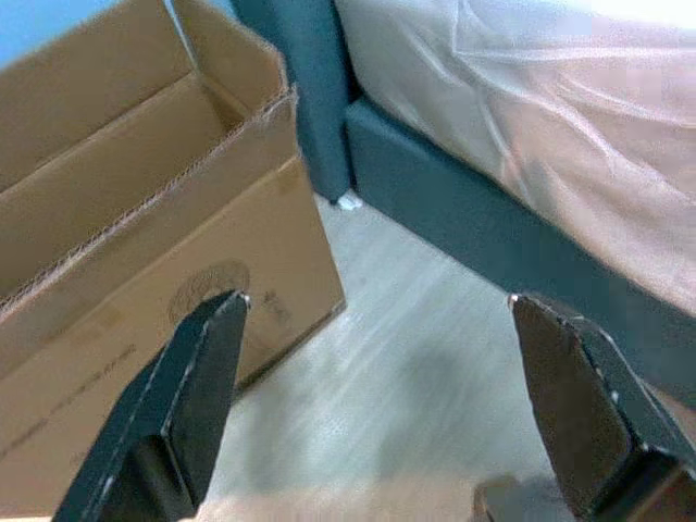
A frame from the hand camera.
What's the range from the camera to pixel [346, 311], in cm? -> It's 71.0 centimetres away.
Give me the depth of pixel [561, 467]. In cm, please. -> I'd say 8.3 centimetres.
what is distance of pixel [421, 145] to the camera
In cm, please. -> Maybe 55.9 centimetres.
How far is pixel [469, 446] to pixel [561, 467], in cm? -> roughly 56.4 centimetres
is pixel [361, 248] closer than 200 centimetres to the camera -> yes
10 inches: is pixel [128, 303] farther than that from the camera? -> yes
